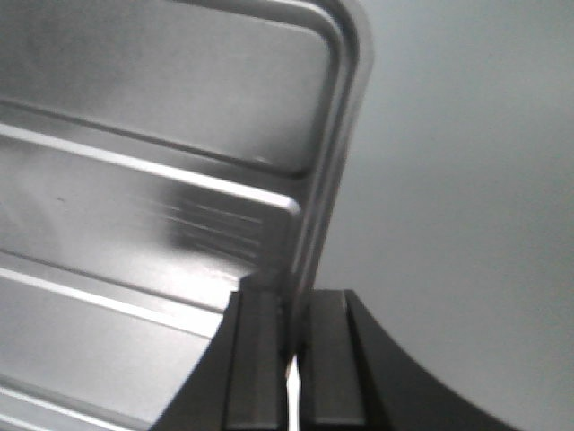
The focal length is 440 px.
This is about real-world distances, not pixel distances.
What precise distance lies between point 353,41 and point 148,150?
0.070 metres

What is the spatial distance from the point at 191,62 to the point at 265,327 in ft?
0.271

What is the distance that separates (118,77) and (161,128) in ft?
0.064

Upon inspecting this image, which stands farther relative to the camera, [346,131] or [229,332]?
[346,131]

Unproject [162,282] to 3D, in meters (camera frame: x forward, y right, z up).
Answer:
(0.146, -0.041, -0.027)

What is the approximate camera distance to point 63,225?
146mm

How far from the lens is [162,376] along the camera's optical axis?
0.147 metres

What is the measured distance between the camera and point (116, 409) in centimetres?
15.1

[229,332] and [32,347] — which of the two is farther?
[32,347]

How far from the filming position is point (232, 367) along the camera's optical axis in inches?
3.27

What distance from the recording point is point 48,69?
138 millimetres

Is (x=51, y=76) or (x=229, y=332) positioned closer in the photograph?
(x=229, y=332)

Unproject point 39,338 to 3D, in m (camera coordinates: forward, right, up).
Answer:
(0.152, -0.084, -0.047)

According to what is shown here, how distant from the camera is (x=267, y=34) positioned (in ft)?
0.431

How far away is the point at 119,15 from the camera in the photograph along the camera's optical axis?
0.445ft

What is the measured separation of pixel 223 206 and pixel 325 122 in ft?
0.133

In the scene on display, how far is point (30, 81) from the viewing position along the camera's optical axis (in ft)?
0.456

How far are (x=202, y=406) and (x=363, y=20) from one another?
106mm

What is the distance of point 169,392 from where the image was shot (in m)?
0.147

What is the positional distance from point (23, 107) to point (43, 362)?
0.281ft

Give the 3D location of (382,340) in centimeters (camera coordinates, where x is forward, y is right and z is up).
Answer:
(8.8, 1.9, -2.8)
